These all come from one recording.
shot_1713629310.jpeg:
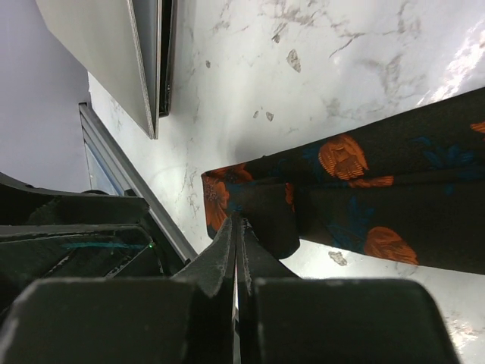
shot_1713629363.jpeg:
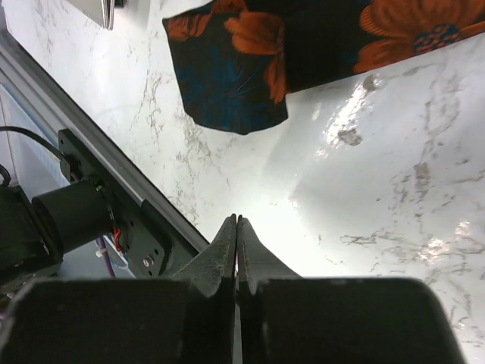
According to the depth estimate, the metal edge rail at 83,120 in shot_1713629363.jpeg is 318 mm from the camera.
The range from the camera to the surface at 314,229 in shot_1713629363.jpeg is 171 mm.
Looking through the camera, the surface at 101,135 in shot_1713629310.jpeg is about 462 mm away.
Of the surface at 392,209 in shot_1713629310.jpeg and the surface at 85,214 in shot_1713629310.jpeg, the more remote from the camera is the surface at 85,214 in shot_1713629310.jpeg.
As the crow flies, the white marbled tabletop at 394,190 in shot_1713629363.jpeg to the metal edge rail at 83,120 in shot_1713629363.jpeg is 311 mm.
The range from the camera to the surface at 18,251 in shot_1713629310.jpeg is 140 mm.
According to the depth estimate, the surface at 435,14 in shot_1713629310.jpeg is 96 mm from the camera.
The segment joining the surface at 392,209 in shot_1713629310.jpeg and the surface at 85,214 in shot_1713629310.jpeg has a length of 197 mm.
